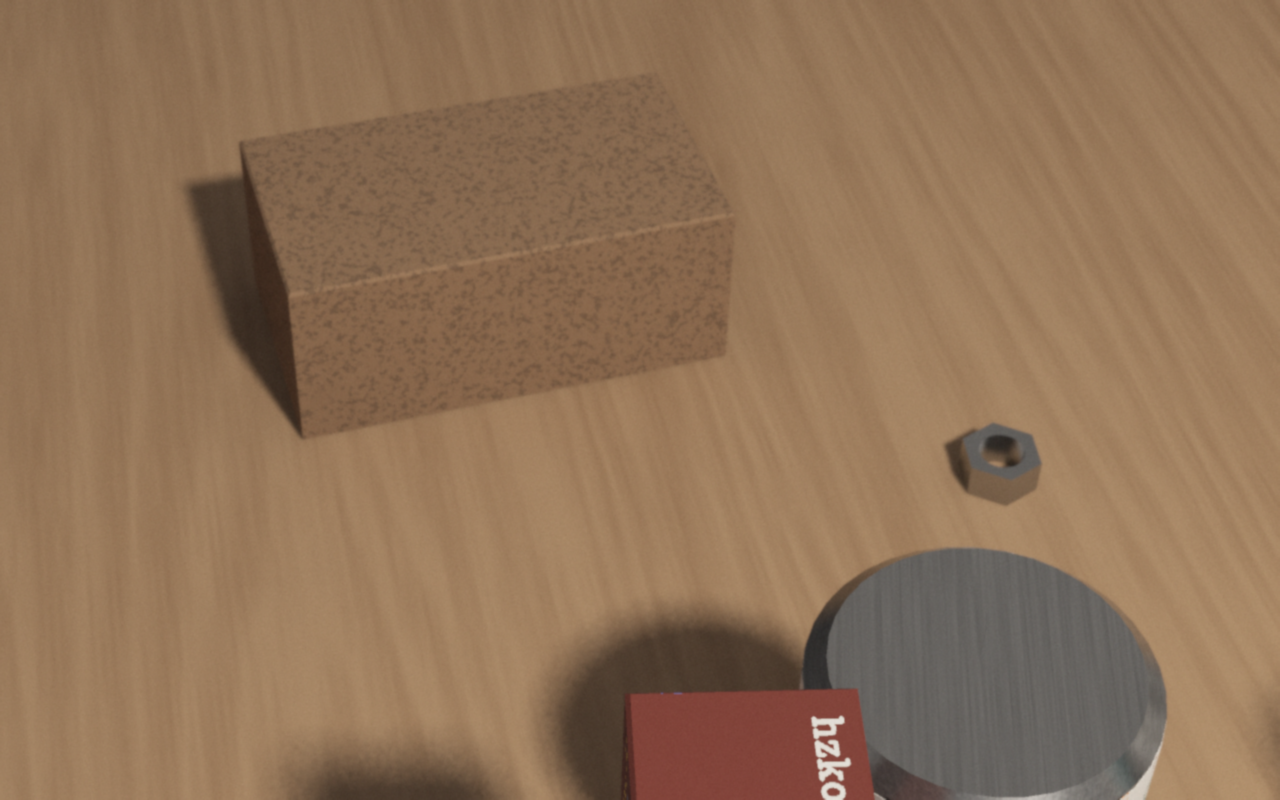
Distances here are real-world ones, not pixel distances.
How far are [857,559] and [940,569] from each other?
0.548 ft

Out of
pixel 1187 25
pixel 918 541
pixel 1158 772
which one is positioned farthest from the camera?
pixel 1187 25

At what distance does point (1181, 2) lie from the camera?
0.784 meters

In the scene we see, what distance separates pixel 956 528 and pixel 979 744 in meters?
0.209

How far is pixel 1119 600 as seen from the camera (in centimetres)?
58.2

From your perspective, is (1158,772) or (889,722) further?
(1158,772)

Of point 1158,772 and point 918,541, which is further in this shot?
point 918,541

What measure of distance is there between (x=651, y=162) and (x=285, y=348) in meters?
0.113

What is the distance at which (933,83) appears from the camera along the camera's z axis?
74.5 cm

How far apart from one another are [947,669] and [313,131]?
0.295 meters

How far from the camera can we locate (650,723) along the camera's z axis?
347 millimetres

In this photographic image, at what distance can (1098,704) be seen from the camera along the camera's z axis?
40.1 cm

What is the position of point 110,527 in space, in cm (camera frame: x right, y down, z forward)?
(-13.9, 3.3, 59.0)

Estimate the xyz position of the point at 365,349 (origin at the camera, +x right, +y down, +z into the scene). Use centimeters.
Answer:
(-7.3, -1.3, 60.0)

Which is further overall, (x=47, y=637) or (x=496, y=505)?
(x=496, y=505)

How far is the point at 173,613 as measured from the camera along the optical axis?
0.569 meters

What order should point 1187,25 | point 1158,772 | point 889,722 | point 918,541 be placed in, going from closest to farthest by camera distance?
1. point 889,722
2. point 1158,772
3. point 918,541
4. point 1187,25

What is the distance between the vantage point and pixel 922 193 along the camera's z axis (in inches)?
27.66

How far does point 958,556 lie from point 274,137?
27.8 cm

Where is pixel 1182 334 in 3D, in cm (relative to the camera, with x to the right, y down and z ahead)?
(15.9, -1.9, 65.8)

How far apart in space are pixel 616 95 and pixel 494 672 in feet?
0.591

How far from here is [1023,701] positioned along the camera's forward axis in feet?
1.314

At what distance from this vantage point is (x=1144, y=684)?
15.91 inches
